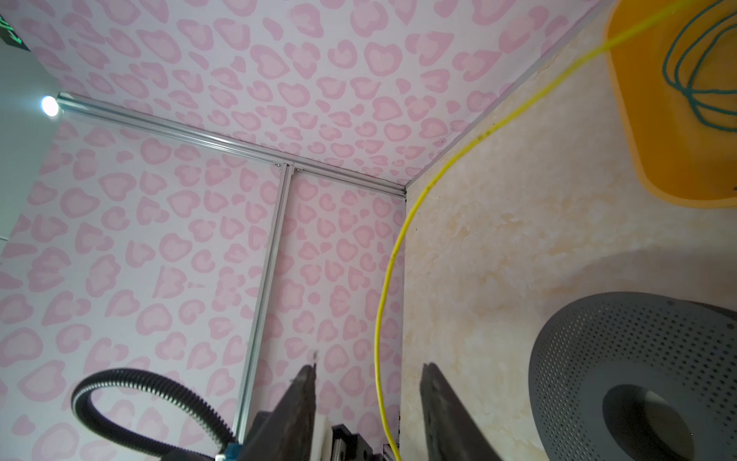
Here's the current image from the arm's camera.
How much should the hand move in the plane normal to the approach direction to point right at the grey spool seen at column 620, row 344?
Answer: right 227 millimeters, down 98 millimeters
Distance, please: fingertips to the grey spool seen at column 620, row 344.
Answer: around 266 millimeters
